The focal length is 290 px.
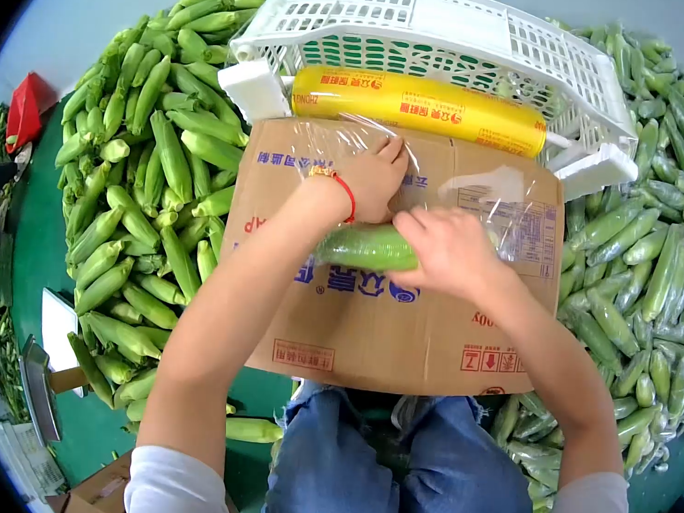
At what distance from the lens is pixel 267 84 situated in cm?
30.5

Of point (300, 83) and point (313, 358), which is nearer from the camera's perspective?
point (313, 358)

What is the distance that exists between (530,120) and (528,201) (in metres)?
0.145

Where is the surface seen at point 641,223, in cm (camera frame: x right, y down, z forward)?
(70.0, -8.3, 38.5)

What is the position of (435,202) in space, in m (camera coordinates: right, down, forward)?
(0.123, -0.073, 0.360)

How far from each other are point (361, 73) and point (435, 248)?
0.989ft

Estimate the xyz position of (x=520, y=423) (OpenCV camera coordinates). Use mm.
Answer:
(425, 423, 514)

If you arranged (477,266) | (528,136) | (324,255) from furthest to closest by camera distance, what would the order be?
(528,136) → (324,255) → (477,266)

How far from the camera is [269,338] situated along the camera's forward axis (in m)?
0.338

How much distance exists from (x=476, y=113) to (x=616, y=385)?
0.733 metres

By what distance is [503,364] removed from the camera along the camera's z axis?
1.055 feet

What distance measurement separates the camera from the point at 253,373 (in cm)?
63.2

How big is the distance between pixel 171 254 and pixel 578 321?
3.035 feet

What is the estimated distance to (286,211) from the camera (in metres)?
0.236

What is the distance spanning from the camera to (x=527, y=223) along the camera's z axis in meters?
0.344

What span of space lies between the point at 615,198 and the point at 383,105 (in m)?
0.616

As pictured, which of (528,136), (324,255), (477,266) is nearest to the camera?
(477,266)

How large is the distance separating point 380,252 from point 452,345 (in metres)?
0.157

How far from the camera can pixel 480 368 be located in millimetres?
323

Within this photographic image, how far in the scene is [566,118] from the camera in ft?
1.140

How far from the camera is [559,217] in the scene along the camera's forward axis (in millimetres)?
340

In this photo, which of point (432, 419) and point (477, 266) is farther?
point (432, 419)

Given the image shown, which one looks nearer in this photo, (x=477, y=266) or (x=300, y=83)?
(x=477, y=266)
